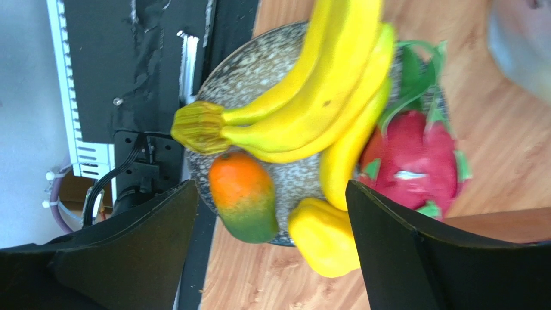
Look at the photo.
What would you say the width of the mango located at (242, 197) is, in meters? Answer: 0.060 meters
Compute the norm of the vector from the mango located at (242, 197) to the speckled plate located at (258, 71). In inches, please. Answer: 4.7 inches
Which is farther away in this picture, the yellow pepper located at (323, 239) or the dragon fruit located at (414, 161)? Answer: the yellow pepper
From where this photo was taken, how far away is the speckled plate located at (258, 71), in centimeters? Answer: 25.6 centimeters
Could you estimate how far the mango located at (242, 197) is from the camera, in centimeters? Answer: 26.9 centimeters
